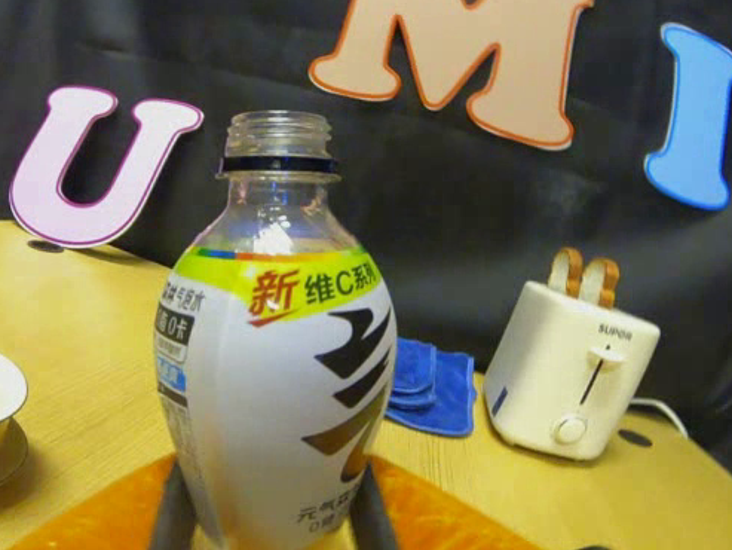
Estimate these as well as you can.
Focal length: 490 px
**depth check: the point at (449, 422) vs the point at (648, 204), which is farther
(A) the point at (449, 422)
(B) the point at (648, 204)**
B

**Measure the point at (648, 204) to the point at (441, 115), straight line.
(A) 62.6 cm
(B) 31.3 cm**
B

**Could you work out the distance between the point at (560, 372) and the point at (263, 48)?
(A) 104.3 cm
(B) 185.5 cm
(C) 58.6 cm
(D) 330.0 cm**
C

